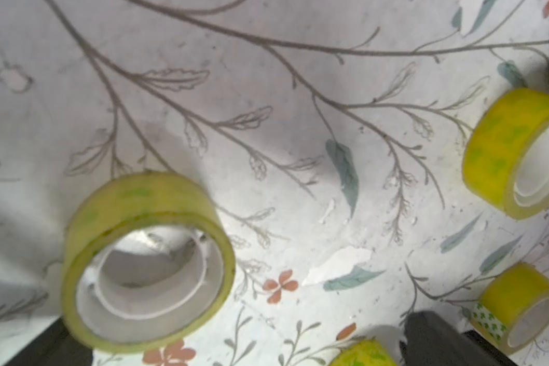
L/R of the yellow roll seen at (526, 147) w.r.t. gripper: right
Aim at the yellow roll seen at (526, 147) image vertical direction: up
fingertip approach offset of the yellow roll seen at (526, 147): 5.0 centimeters
